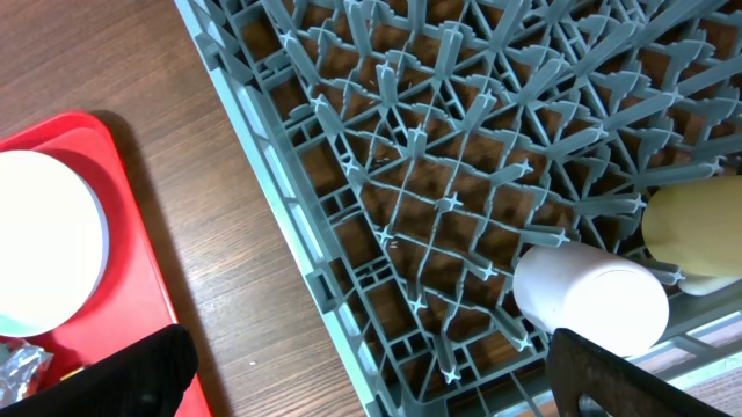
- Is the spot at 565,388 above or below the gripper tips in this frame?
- Below.
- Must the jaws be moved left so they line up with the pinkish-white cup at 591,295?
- No.
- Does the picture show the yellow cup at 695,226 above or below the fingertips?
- Above.
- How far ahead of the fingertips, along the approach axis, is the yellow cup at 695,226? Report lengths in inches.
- 5.9 inches.
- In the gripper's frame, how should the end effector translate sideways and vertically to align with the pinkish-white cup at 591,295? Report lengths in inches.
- Right by 5.1 inches, down by 2.5 inches.
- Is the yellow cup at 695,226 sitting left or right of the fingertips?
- Right.
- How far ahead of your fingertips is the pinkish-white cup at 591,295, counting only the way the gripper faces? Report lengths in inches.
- 4.1 inches.
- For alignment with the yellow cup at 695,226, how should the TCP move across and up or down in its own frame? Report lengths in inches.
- Right by 8.6 inches, down by 1.7 inches.
